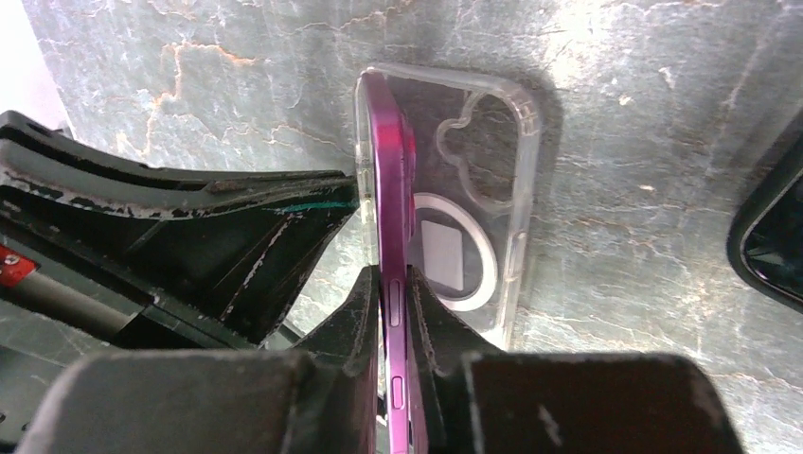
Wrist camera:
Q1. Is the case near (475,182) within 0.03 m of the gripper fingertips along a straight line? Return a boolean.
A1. False

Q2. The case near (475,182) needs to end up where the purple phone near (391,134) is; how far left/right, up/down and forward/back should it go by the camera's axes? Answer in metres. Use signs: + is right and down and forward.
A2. (-0.030, -0.006, -0.052)

